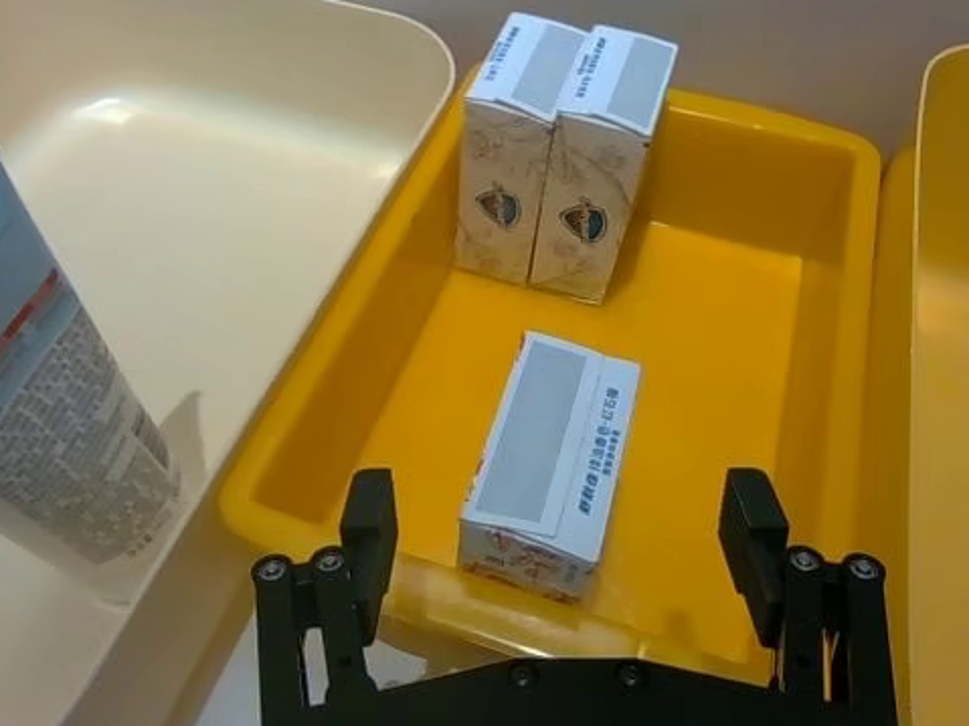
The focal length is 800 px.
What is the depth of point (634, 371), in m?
0.223
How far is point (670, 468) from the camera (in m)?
0.319
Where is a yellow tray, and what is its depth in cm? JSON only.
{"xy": [743, 278], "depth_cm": 37.8}
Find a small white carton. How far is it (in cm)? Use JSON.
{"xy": [533, 526], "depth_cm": 19.3}
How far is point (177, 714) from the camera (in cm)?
25.8
